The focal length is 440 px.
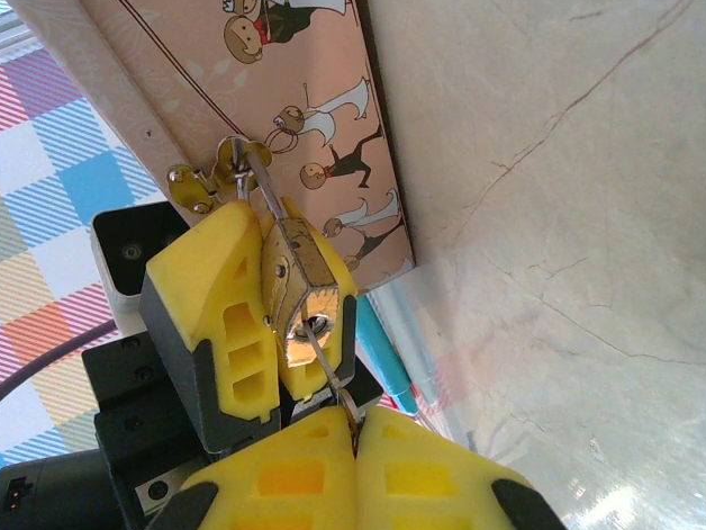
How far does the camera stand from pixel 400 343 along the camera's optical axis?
1.523 ft

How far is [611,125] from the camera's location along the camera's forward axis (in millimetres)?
74

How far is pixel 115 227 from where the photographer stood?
19.0cm

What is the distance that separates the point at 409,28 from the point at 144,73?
75mm

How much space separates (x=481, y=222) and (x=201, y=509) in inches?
4.44

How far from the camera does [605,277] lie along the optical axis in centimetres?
9.4

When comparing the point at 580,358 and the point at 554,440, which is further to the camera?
the point at 554,440

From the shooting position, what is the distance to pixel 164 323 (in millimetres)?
124

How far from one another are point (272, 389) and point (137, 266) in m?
0.095

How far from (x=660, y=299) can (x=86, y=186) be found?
29.73 inches

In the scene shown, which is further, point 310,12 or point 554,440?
point 554,440

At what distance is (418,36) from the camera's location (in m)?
0.123

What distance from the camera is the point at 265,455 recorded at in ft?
0.234

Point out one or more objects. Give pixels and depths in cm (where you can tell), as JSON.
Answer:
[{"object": "small brass padlock", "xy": [305, 281], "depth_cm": 10.6}, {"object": "thin silver key", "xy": [332, 377]}, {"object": "clear bag", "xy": [532, 298]}, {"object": "pink box", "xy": [297, 96], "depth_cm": 14.4}, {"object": "brass latch", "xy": [192, 189], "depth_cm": 14.5}]

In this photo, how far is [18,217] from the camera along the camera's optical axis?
652mm

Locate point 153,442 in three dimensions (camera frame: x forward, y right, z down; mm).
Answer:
(144, -66, 59)

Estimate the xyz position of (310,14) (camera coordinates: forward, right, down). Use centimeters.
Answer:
(12.8, -1.2, -7.3)

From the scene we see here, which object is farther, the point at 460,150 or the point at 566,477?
the point at 566,477
